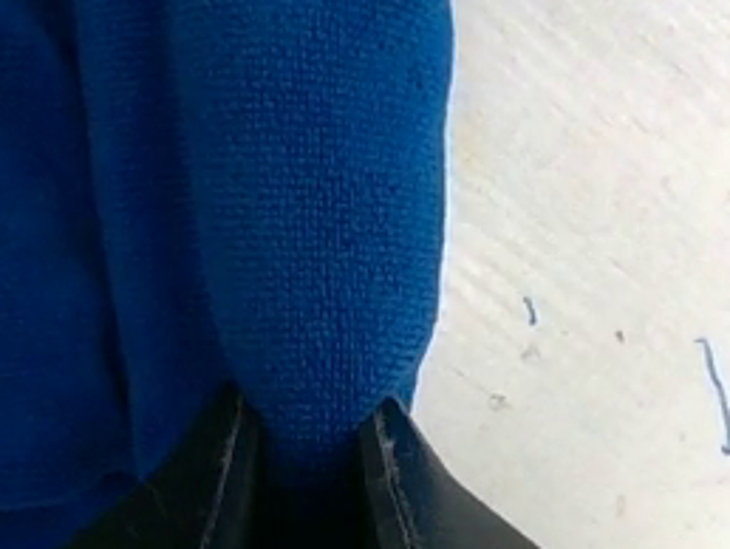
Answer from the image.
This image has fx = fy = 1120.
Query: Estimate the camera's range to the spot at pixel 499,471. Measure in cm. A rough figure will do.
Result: Around 21 cm.
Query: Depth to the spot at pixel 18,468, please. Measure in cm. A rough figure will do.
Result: Around 16 cm.
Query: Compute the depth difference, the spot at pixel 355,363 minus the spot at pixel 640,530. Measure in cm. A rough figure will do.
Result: Around -8 cm.
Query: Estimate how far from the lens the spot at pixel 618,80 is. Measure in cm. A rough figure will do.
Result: Around 21 cm.
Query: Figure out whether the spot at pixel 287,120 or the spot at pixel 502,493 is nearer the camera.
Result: The spot at pixel 287,120.
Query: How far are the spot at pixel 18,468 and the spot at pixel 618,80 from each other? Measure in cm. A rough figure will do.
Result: Around 13 cm.
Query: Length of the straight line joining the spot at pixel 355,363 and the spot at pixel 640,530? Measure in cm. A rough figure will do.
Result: Around 11 cm.
